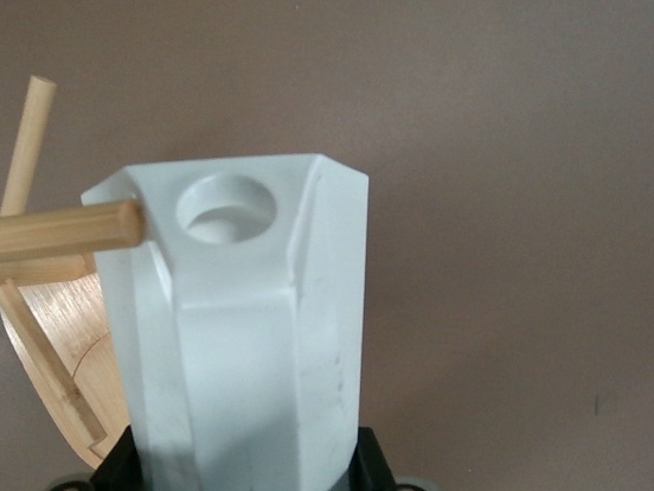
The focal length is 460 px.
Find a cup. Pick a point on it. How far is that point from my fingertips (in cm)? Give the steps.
Where the fingertips would meet: pixel (249, 463), depth ~ 16.4 cm
Cup: pixel (242, 357), depth ~ 10.2 cm
Forward = object depth - fingertip depth = 10.2 - 16.4 = -6.2 cm
Right of the fingertips ~ 0.2 cm
Down from the fingertips ~ -4.7 cm
Total distance = sqrt(forward**2 + right**2 + down**2) = sqrt((-6.2)**2 + 0.2**2 + (-4.7)**2) = 7.8 cm
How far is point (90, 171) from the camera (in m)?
0.36
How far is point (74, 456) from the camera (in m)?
0.36
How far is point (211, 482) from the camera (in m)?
0.12
